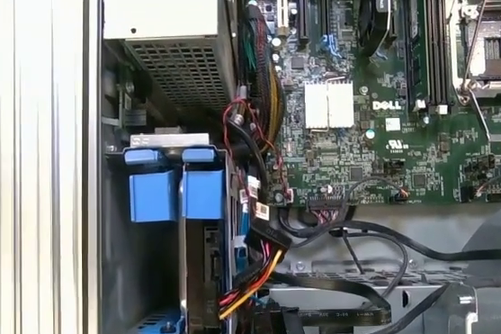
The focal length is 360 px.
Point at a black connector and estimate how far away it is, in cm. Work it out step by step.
Location: (260, 232)
Opposite edges: (249, 230), (289, 246)
Size in pixels = √((289 − 249)² + (246 − 230)²) = 43 px
Real size ≈ 2.3 cm
Distance from the camera = focal length × real size ÷ size in pixels = 360 × 2.3 ÷ 43 = 19.3 cm
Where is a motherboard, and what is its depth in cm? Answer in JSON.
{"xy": [407, 88], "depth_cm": 33.3}
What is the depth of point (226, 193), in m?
0.200
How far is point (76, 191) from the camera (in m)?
0.357
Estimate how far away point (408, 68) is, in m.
0.329
